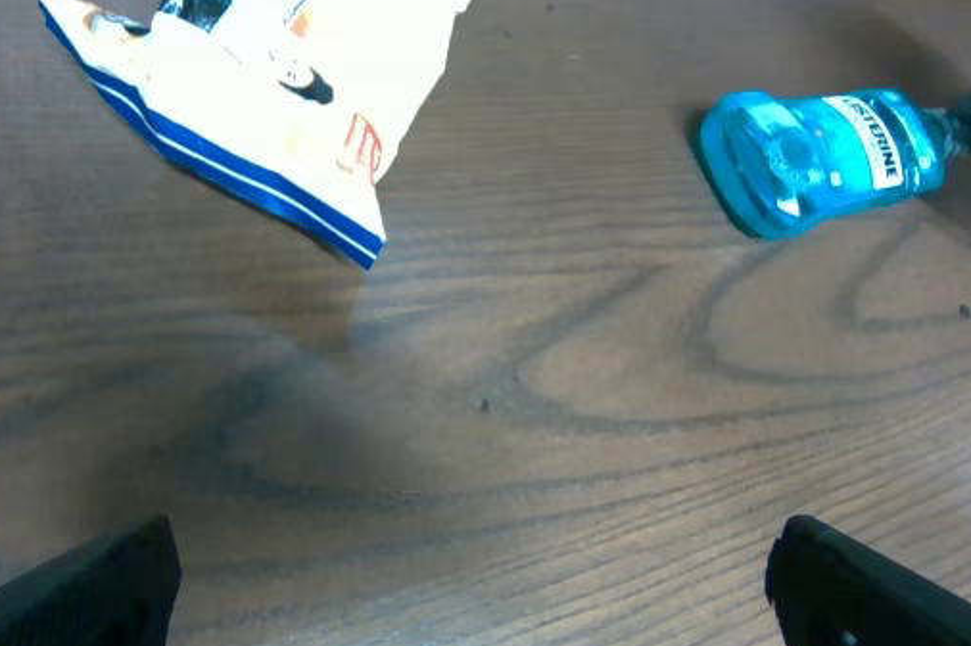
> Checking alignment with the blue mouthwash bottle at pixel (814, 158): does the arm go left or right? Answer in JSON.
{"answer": "right"}
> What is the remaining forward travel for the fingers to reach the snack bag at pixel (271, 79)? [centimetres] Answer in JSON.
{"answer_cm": 13.1}
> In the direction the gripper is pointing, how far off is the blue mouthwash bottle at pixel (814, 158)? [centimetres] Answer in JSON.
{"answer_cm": 22.5}
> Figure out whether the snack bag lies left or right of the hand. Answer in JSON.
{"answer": "left"}
